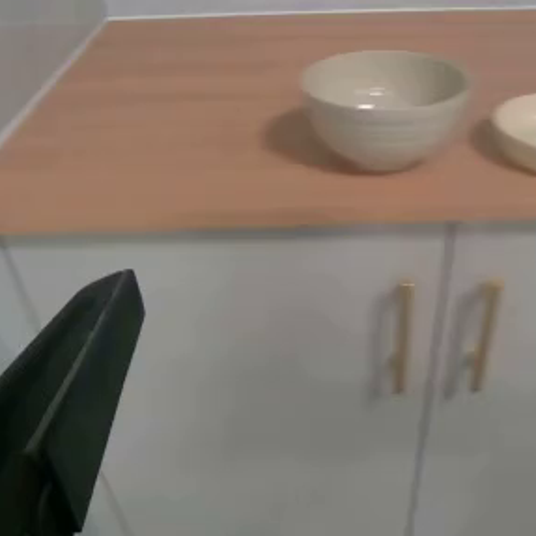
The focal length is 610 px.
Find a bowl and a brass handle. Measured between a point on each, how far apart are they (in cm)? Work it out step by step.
Bowl: at (406, 126), depth ≈ 48.3 cm
Brass handle: at (493, 288), depth ≈ 56.5 cm
Difference in the image plane ≈ 15.5 cm
Depth difference = 56.5 - 48.3 = 8.2 cm
Straight-line distance = √(difference in the image plane² + depth difference²) = √(15.5² + 8.2²) = 17.5 cm
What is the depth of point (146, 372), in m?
0.64
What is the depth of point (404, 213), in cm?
50.2
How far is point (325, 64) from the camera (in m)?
0.56
